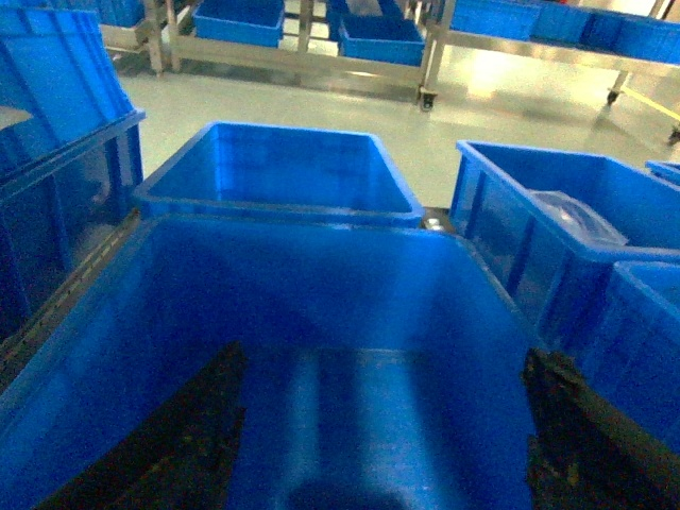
[INFO] farther item, the point at (32, 80) vs the point at (596, 397): point at (32, 80)
[INFO] camera range to the point at (204, 398) (millimetres): 78
[INFO] the point at (599, 190) depth from viewpoint (millimetres): 913
[INFO] farther item, the point at (453, 308) vs the point at (18, 437): point at (453, 308)
